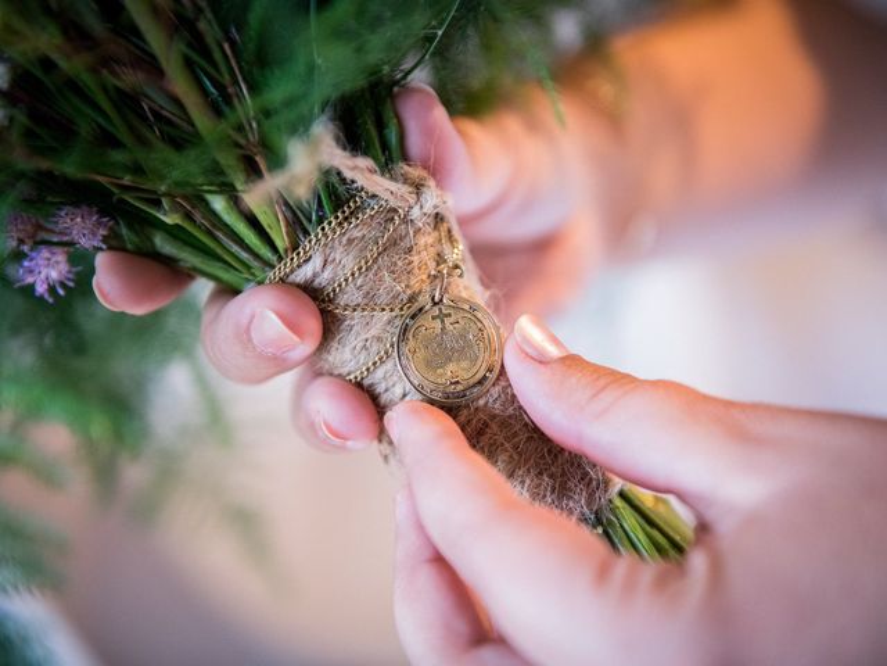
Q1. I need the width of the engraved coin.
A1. Something like 22 mm.

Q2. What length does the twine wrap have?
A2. 89 mm end to end.

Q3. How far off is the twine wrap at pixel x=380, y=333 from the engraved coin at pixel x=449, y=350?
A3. Estimated: 15 mm.

